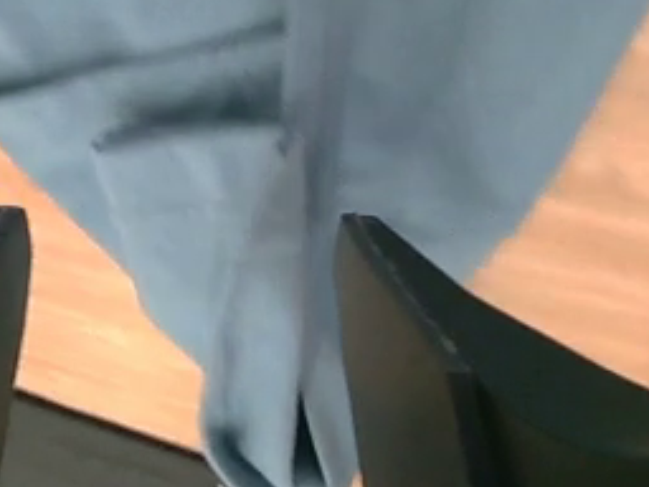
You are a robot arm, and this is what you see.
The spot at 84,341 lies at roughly 12.6 inches from the camera.
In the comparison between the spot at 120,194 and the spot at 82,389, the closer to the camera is the spot at 120,194.
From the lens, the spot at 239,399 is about 9.3 inches away.
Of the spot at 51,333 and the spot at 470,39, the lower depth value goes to the spot at 470,39.
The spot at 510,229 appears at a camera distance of 9.7 inches.
